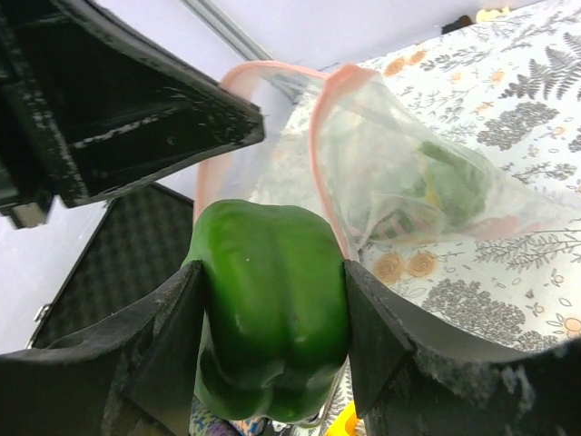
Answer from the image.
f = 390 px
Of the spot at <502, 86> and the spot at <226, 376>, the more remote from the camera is the spot at <502, 86>.
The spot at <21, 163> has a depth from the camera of 0.128 metres.
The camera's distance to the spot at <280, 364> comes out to 0.120 metres.
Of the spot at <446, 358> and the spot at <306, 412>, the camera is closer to the spot at <446, 358>.
